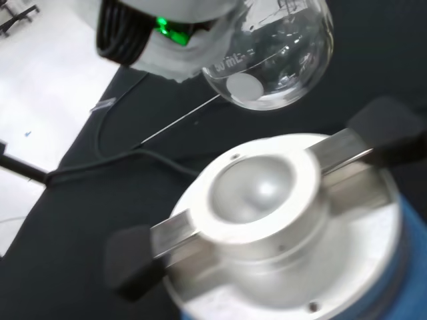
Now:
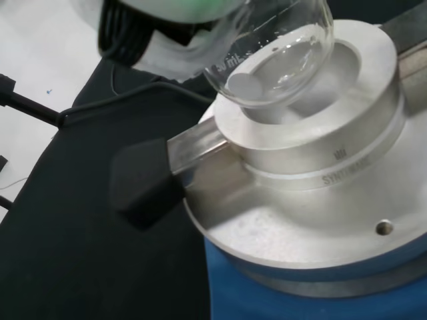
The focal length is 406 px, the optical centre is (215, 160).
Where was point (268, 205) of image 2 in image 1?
[231, 283]
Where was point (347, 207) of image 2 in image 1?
[288, 287]
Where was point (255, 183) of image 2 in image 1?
[221, 264]
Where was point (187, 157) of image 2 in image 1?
[167, 244]
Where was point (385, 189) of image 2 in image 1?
[315, 274]
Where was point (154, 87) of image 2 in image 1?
[135, 154]
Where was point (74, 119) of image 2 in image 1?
[61, 179]
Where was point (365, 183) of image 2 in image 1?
[301, 268]
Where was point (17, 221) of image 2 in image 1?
[5, 280]
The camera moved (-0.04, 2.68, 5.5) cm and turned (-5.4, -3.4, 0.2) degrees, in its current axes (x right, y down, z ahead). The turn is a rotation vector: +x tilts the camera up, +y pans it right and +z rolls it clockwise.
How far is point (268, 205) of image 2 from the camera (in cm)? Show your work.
Match in image 1: (231, 283)
Lens distortion: small
Without the rotation = (231, 283) rotated by (5.4, 3.4, -0.2) degrees = (255, 243)
Disparity in y = 243 - 205 = 38 px
Pixels from centre = 243 - 160 = 83 px
Depth = (focal length · move down - pixels from centre · move ahead) / disparity = (406 · 2.68 - 83 · 5.5) / 38 = (1088.08 - 456.5) / 38 = 631.58 / 38 = 16.6 cm
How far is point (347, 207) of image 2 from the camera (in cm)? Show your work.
Match in image 1: (288, 287)
Lens distortion: small
Without the rotation = (288, 287) rotated by (5.4, 3.4, -0.2) degrees = (311, 247)
Disparity in y = 247 - 207 = 40 px
Pixels from centre = 247 - 160 = 87 px
Depth = (focal length · move down - pixels from centre · move ahead) / disparity = (406 · 2.68 - 87 · 5.5) / 40 = (1088.08 - 478.5) / 40 = 609.58 / 40 = 15.2 cm
